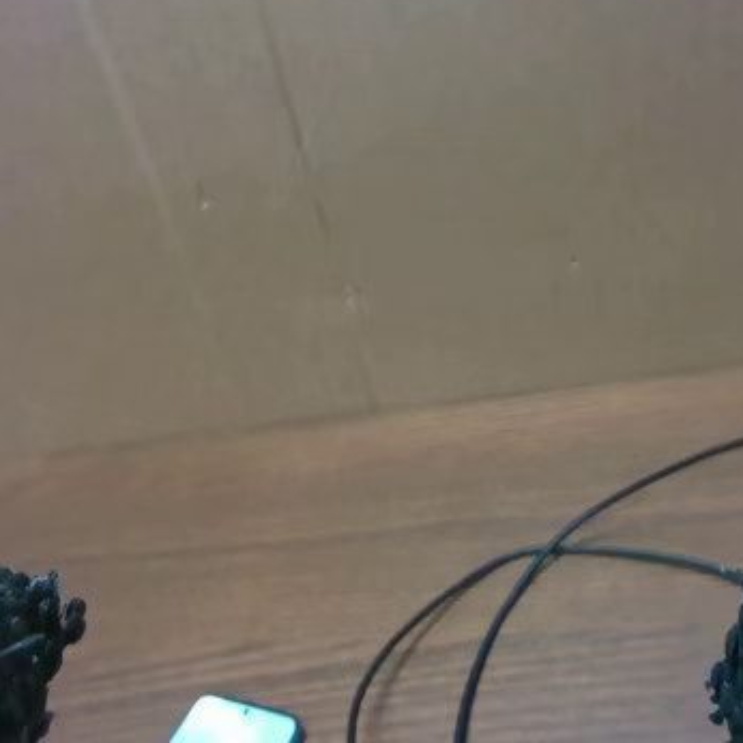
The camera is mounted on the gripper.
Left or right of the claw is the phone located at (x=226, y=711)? left
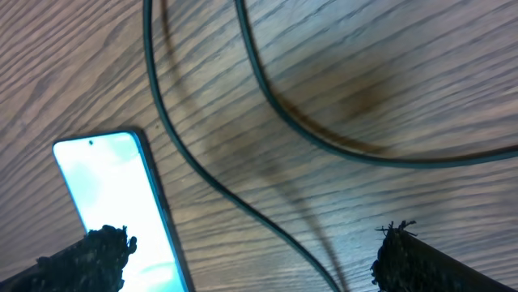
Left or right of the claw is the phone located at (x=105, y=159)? left
